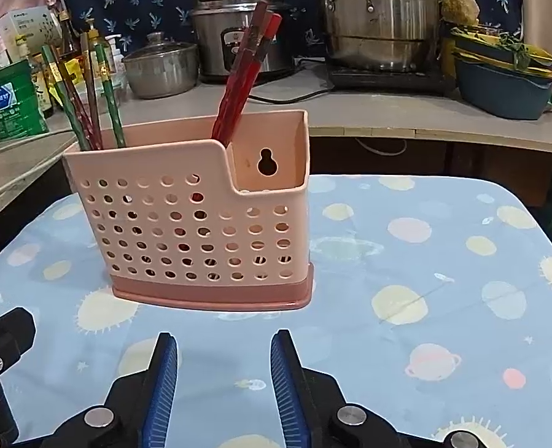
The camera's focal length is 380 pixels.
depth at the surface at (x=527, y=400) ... 21 cm
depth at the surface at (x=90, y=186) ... 27 cm
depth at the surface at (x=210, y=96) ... 80 cm
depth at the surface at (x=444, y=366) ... 24 cm
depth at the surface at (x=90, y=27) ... 89 cm
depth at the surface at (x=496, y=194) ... 44 cm
